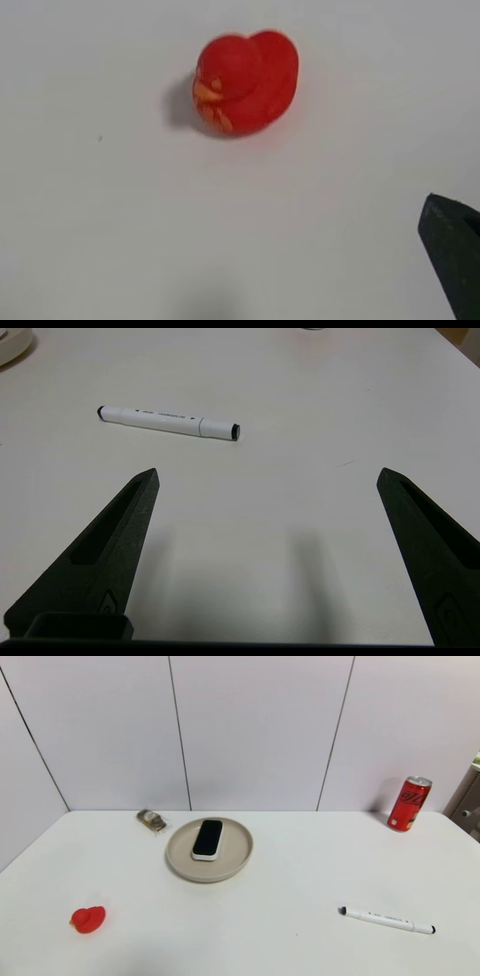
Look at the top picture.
### The red rubber duck at (247,81) width, in millimeters?
Around 45 mm

### What's the depth of the red rubber duck at (247,81) in this frame, in millimeters?
Around 235 mm

